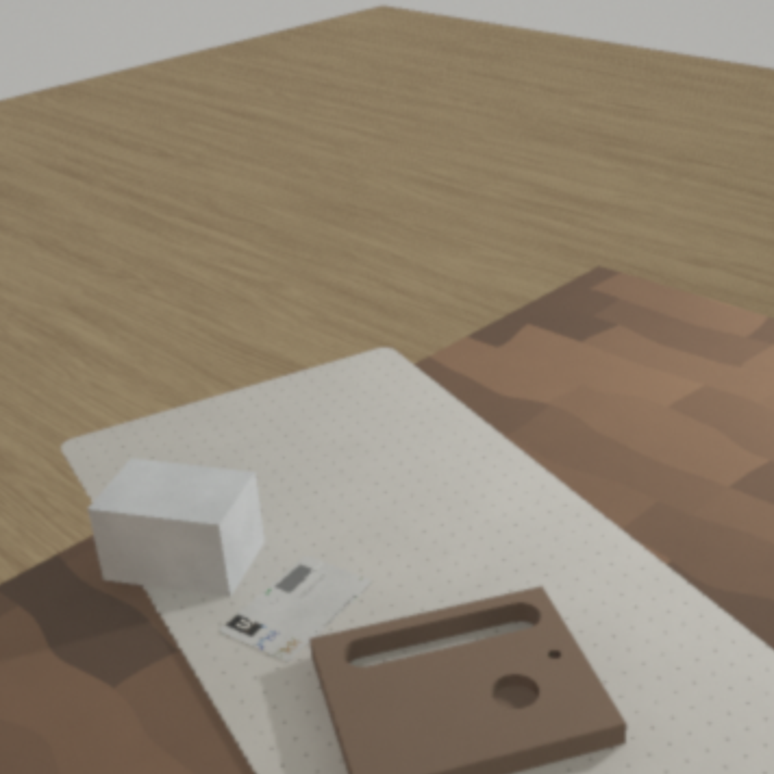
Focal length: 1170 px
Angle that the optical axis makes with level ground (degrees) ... 29
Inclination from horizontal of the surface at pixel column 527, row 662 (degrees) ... 0
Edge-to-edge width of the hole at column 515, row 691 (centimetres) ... 2.6
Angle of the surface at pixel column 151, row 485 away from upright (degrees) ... 90
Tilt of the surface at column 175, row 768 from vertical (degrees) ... 90
